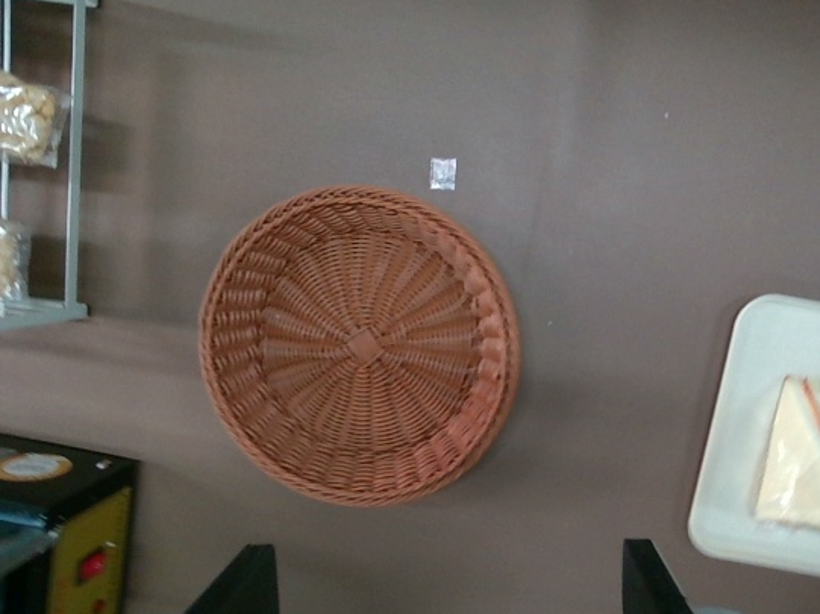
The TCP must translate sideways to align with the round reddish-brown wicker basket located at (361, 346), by eleven centimetres left.
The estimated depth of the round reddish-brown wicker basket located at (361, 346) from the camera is fifty-seven centimetres.
